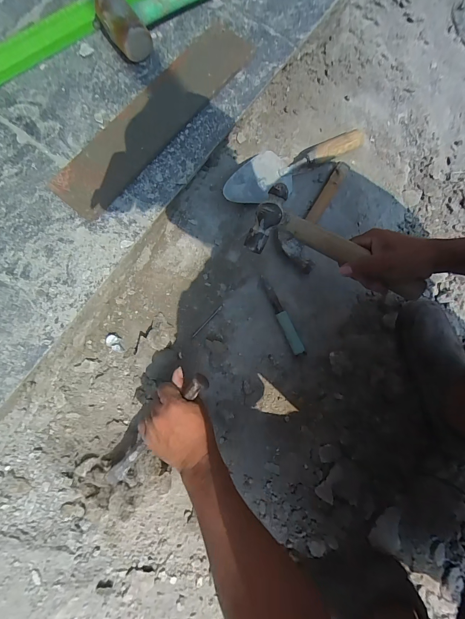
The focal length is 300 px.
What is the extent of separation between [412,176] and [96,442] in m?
0.817

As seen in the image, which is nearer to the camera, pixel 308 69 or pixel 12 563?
pixel 12 563

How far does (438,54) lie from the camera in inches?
29.07

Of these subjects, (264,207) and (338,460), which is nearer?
(264,207)

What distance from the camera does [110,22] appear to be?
0.440m

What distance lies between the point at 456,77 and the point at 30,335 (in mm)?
1088

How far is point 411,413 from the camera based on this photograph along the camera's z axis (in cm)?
54.0

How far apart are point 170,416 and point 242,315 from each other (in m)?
0.228

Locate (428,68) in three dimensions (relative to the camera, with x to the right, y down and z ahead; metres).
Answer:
(0.483, -0.597, 0.724)

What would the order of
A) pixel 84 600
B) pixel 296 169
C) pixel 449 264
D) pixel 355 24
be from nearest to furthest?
pixel 449 264
pixel 84 600
pixel 296 169
pixel 355 24

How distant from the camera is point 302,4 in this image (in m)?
0.503

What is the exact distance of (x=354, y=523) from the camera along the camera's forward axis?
1.674ft

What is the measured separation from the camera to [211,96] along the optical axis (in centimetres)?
46.7

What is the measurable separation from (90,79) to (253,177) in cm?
31.7

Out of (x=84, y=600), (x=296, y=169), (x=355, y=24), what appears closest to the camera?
(x=84, y=600)

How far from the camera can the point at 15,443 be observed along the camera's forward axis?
0.446 m

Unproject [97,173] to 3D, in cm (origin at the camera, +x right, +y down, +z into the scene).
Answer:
(-20.6, -20.8, 43.5)

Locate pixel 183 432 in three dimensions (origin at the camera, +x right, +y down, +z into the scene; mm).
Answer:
(-63, 153, 372)

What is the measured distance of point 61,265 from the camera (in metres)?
0.423

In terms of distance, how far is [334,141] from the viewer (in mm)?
547

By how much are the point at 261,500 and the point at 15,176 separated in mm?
648

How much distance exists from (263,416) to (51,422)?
0.345 m

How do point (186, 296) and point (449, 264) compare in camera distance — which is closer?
point (449, 264)
